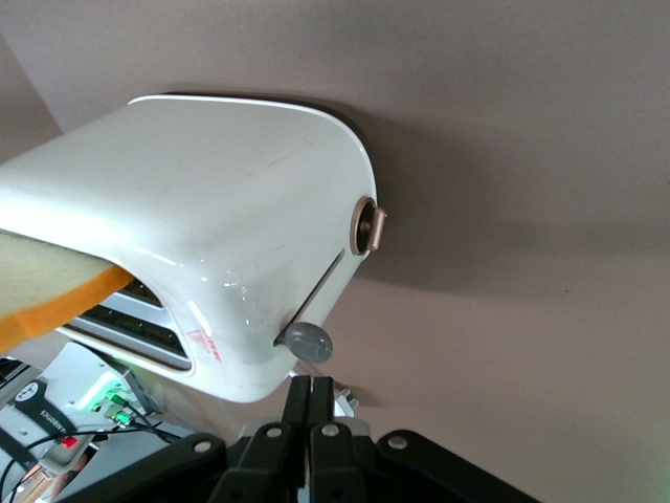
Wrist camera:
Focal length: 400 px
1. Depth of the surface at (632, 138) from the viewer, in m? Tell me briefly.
About 0.213 meters from the camera.
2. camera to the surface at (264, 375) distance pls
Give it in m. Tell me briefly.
Somewhere near 0.204 meters.
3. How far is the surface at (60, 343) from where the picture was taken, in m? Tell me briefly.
About 0.903 meters.
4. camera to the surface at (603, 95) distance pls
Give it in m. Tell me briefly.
Looks like 0.207 meters.
